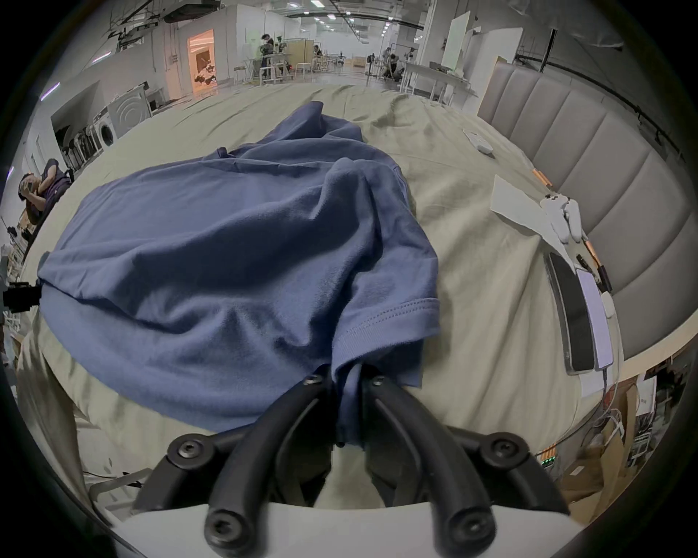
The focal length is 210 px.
Query: Guess how far the spot at pixel (223, 284) is from the lens. (in cm)
Result: The camera sees the spot at pixel (223, 284) at a depth of 12.9 cm.
Query: How much is the distance from the spot at pixel (223, 284) to the spot at pixel (363, 294) in cm?
Result: As the crow flies, the spot at pixel (223, 284) to the spot at pixel (363, 294) is 9.8 cm.
Query: Camera-wise, the spot at pixel (271, 339) or the spot at pixel (457, 325), which is closer?
Result: Between the spot at pixel (271, 339) and the spot at pixel (457, 325), the one closer to the camera is the spot at pixel (271, 339).
Query: So how far away from us is the spot at pixel (363, 294) in this picture in cm?
Result: Seen from the camera, the spot at pixel (363, 294) lies at a depth of 11.8 cm.
